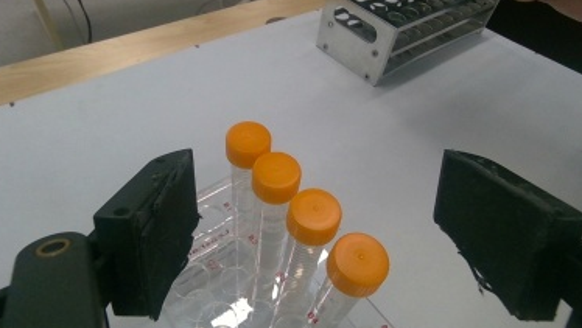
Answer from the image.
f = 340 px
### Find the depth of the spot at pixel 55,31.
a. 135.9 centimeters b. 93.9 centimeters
a

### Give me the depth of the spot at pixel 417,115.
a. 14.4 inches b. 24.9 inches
a

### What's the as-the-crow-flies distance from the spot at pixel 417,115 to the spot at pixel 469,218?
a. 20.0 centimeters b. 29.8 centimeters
b

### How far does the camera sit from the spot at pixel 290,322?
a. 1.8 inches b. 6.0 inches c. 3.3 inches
b

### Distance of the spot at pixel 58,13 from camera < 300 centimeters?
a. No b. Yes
b

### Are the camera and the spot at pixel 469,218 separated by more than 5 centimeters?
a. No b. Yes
b

